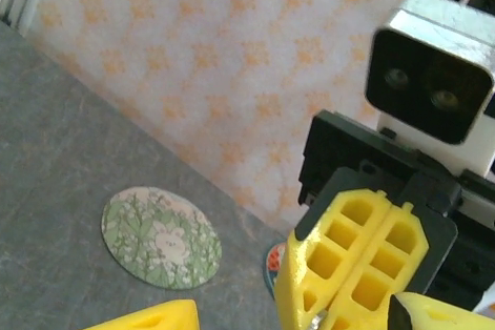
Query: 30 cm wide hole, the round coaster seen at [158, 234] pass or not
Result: Yes.
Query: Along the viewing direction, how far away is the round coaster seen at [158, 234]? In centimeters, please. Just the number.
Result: 58.3
